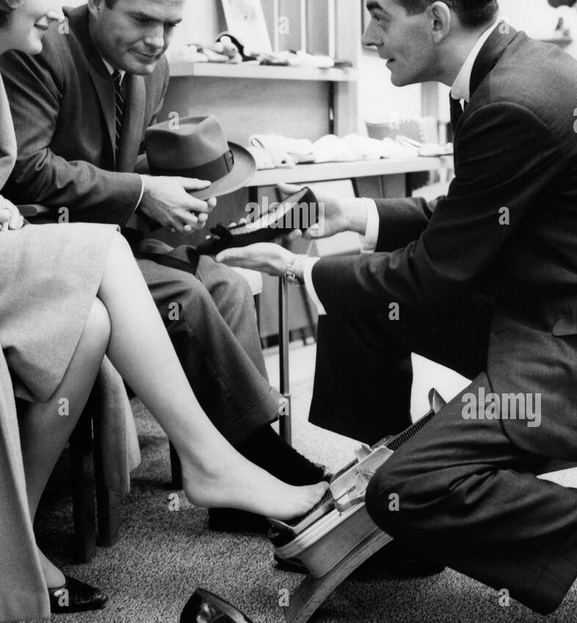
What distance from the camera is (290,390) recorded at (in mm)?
3423

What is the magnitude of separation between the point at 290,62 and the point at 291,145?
59 cm

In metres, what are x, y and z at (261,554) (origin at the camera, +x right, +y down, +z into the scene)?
(-0.05, 0.50, 2.18)

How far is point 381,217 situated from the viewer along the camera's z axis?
87.6 inches

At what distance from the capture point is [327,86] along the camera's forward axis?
492 centimetres

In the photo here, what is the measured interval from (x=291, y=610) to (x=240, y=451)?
45cm

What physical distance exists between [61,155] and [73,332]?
871mm

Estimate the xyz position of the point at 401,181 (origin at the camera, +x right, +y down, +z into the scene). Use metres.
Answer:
(0.50, -0.57, 4.62)

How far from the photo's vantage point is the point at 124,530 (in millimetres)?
2337

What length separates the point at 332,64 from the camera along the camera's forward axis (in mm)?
4609

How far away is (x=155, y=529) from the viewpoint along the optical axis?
7.67ft

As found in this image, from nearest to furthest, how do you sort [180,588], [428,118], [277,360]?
1. [180,588]
2. [277,360]
3. [428,118]

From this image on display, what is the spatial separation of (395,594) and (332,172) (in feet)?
7.15

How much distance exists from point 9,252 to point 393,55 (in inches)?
30.9

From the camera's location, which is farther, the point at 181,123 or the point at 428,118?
the point at 428,118

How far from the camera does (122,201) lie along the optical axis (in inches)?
97.2

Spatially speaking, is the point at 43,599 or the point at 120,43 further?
the point at 120,43

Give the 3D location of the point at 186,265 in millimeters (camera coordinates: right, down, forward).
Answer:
(-248, -113, 2557)

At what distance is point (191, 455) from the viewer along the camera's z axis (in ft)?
6.55

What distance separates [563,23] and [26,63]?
28.6 ft

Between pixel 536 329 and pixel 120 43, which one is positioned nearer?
pixel 536 329

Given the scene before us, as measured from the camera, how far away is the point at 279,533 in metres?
2.05

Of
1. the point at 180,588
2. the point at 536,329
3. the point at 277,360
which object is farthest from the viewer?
the point at 277,360
